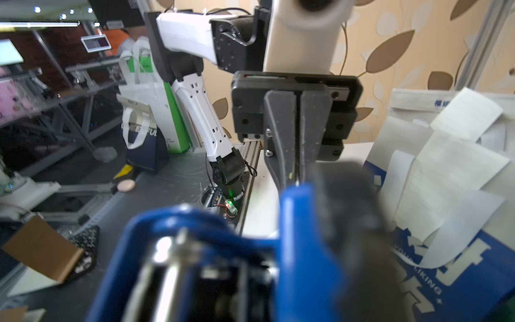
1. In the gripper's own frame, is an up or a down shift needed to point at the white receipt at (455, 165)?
Down.
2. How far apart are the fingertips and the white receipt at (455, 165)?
Approximately 277mm.
